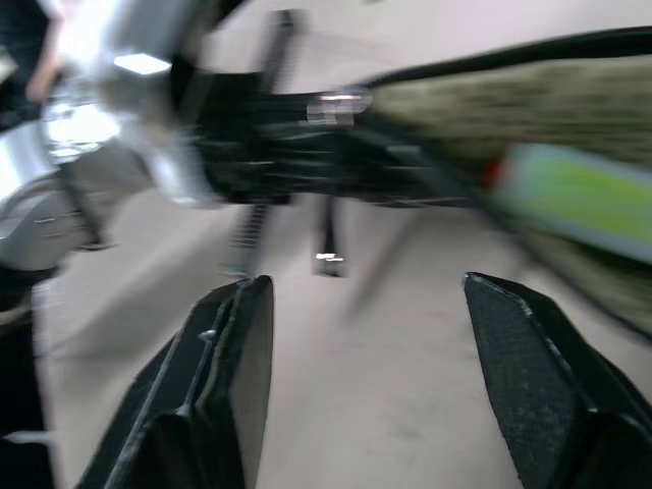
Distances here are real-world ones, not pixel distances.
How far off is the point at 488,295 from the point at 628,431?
37 millimetres

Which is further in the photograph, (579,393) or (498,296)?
(498,296)

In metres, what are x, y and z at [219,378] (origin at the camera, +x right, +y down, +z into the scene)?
(-0.015, 0.020, 0.061)

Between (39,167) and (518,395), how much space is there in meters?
0.250

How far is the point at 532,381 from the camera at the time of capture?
0.226 feet

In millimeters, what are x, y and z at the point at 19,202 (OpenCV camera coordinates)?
(-165, -23, 217)

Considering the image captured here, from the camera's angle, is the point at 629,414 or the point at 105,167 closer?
the point at 629,414

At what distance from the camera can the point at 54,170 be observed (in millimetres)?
218

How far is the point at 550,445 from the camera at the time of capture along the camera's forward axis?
0.064m

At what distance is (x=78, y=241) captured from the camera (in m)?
0.247

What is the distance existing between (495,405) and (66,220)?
244 millimetres

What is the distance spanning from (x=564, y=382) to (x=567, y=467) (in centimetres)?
1.3

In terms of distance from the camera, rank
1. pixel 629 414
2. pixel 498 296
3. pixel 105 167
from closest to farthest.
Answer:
pixel 629 414 < pixel 498 296 < pixel 105 167

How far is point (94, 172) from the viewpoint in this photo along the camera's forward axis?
222mm

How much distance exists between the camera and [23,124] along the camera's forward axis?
0.226 m

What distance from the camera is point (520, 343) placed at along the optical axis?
74mm

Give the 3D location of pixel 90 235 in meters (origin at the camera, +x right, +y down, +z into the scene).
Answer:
(-0.144, -0.005, 0.248)

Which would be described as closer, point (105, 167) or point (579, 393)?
point (579, 393)

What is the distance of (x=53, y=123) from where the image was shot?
0.218 metres

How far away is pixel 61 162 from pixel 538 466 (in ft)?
0.813

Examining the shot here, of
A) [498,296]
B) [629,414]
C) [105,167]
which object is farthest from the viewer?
[105,167]

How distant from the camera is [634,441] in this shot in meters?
0.056
